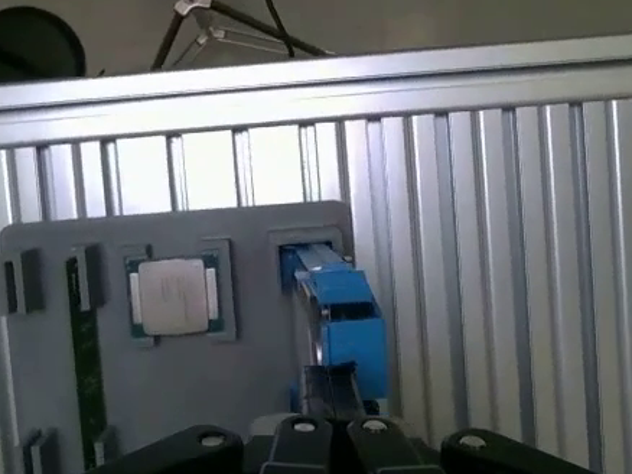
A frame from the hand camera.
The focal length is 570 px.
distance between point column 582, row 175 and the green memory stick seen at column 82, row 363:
31.8 centimeters
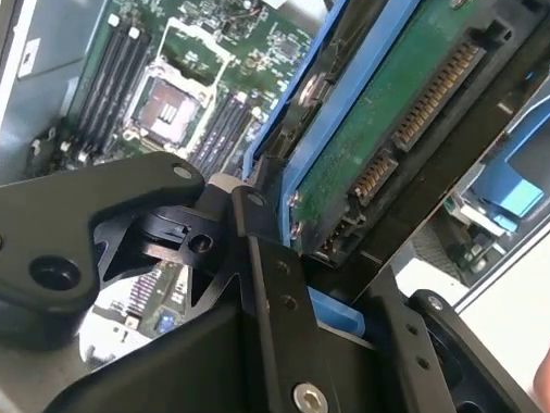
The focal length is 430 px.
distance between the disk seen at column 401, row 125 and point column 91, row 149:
46.6 centimeters
